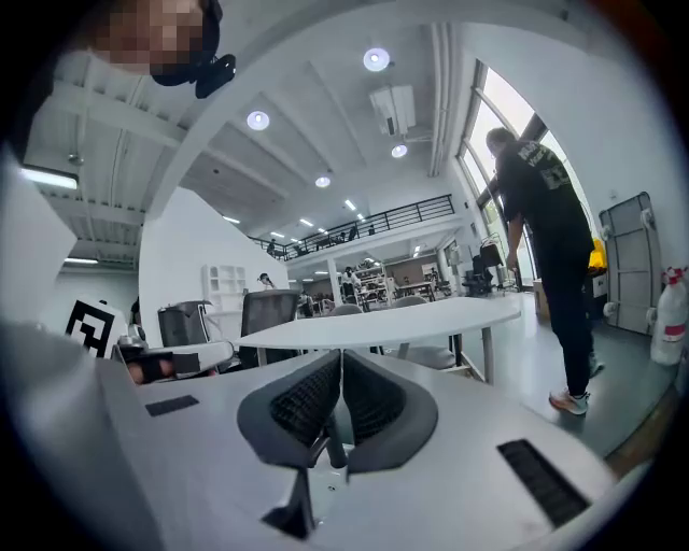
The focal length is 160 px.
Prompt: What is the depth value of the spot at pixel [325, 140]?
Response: 4.04 m

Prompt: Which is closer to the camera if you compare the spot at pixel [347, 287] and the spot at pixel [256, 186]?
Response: the spot at pixel [347, 287]

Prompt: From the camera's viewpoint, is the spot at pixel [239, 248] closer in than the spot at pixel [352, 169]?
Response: yes

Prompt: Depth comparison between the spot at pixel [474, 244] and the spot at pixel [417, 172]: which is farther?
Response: the spot at pixel [417, 172]

